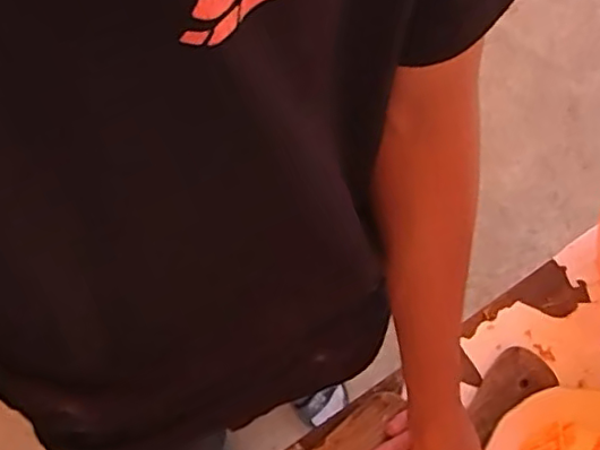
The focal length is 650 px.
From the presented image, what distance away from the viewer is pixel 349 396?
1276 mm

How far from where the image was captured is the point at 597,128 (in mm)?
1441

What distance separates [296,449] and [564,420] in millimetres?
241

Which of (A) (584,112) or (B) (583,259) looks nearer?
(B) (583,259)

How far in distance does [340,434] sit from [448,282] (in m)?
0.249

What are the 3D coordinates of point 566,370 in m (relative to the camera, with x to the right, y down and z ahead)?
(0.252, 0.135, 0.610)

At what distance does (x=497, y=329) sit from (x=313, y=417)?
2.328 ft

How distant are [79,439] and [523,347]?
1.315 feet

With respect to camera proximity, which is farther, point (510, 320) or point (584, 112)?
point (584, 112)

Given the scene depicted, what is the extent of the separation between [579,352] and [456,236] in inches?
12.01

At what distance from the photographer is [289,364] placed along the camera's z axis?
43.8cm

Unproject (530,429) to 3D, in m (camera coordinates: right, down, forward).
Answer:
(0.206, 0.180, 0.584)

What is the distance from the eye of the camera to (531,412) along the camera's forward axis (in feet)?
1.931

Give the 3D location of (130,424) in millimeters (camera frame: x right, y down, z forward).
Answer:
(-103, 122, 420)

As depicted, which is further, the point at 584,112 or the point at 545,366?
the point at 584,112

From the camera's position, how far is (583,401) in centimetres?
58.2

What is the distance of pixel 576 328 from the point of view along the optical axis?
620mm

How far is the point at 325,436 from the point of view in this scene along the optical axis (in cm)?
59.5

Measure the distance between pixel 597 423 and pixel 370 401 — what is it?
202 mm

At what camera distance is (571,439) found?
0.585 metres

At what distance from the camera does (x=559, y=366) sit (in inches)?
24.09
